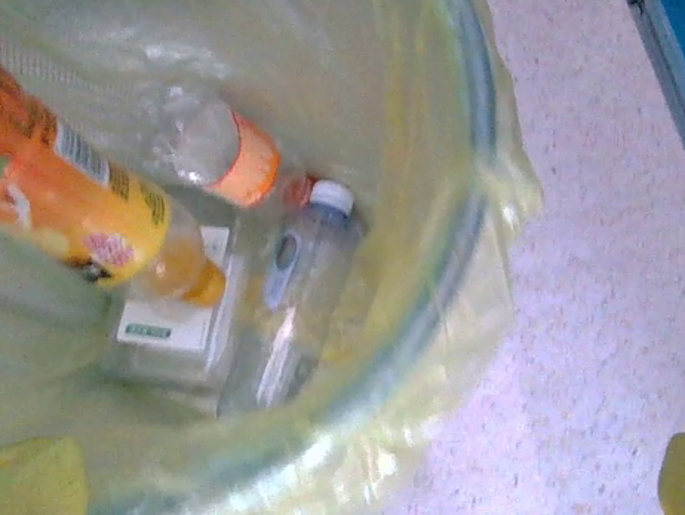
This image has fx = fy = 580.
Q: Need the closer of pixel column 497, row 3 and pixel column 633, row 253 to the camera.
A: pixel column 633, row 253
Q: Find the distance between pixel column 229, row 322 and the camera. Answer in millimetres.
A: 387
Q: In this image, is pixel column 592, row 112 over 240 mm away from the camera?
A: yes
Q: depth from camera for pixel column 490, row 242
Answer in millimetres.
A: 160
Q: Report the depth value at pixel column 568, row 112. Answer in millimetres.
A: 483
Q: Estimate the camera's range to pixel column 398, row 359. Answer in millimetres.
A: 150
